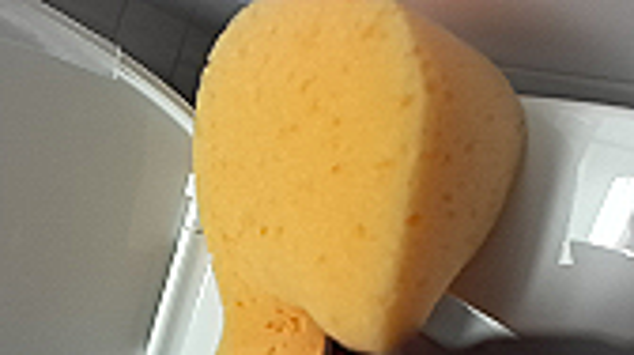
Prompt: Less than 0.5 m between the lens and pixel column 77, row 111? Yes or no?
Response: Yes

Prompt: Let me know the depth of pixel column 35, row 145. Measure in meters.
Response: Approximately 0.209 m

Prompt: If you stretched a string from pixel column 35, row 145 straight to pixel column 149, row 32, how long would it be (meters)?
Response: Approximately 0.299 m

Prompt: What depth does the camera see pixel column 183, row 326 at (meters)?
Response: Approximately 0.254 m

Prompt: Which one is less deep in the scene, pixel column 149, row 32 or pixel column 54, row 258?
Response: Pixel column 54, row 258

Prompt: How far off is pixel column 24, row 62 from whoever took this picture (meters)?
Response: Approximately 0.198 m

